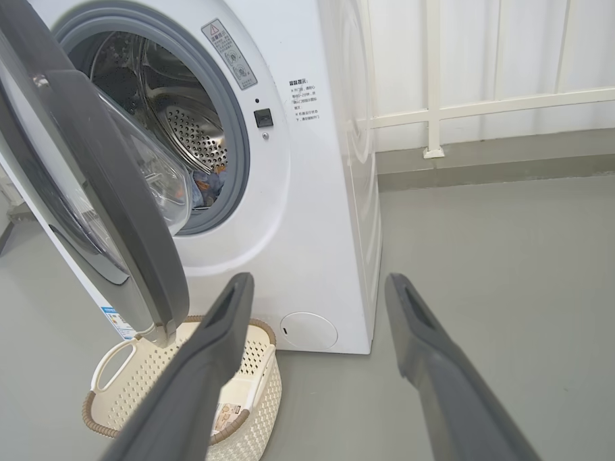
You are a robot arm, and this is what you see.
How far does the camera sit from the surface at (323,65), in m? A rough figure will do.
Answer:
0.35 m
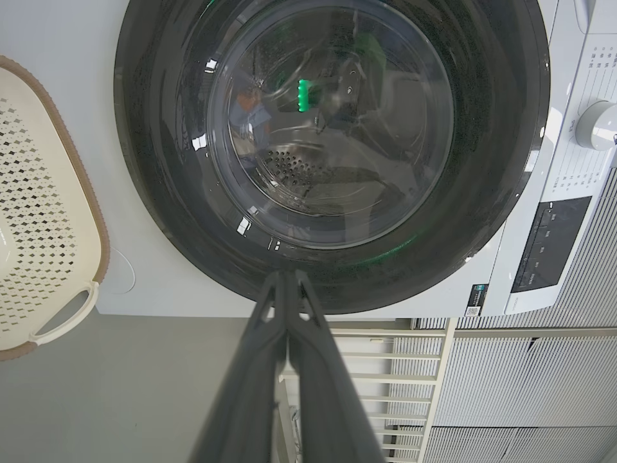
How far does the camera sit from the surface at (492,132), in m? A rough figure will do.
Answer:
0.33 m
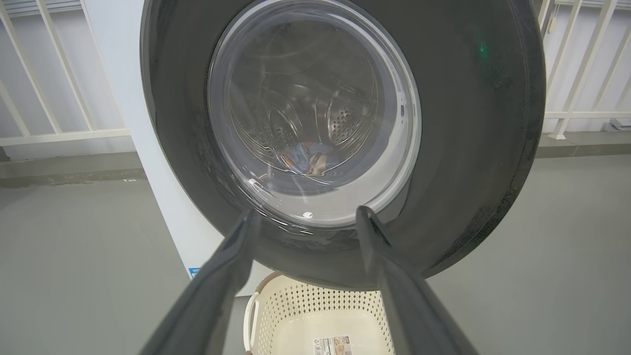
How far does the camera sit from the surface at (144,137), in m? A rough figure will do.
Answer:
0.38 m
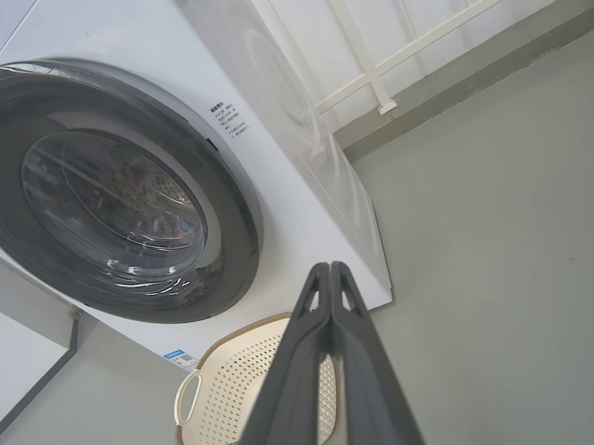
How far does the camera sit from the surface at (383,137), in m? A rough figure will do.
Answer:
1.09 m
